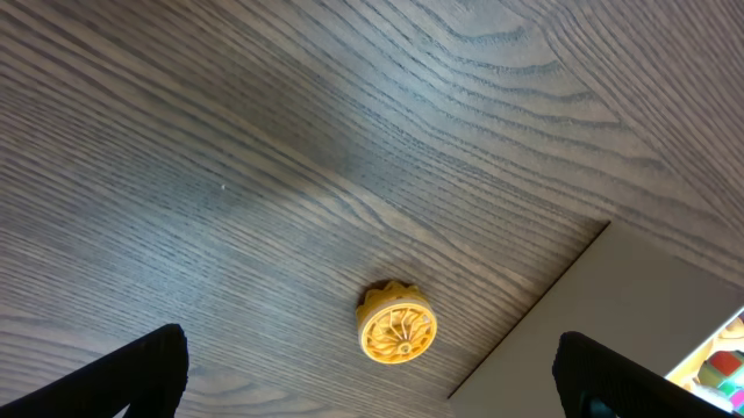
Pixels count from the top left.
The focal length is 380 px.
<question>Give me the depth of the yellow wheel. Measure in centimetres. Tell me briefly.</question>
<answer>About 23.7 cm from the camera.</answer>
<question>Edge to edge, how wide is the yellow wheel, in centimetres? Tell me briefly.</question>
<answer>Something like 4.8 cm.</answer>
